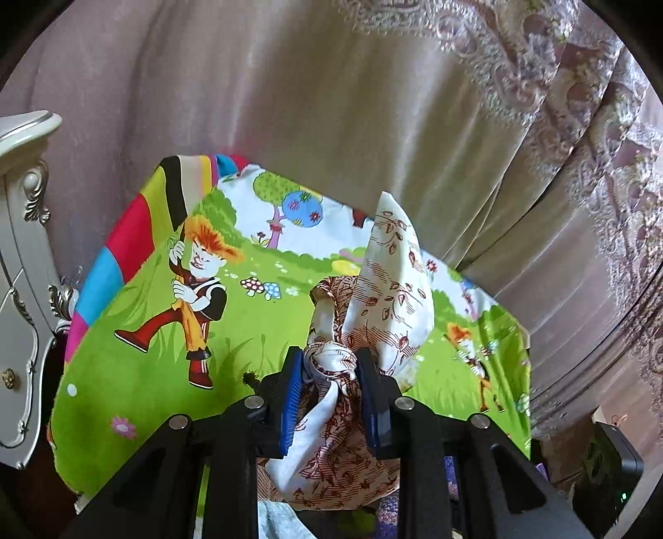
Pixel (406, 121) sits 0.407 meters from the camera.
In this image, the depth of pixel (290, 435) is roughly 0.073 meters.
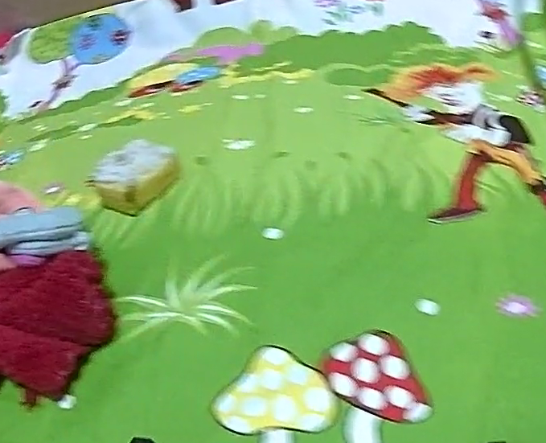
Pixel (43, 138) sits 0.544 meters from the camera.
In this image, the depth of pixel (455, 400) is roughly 0.234 meters.
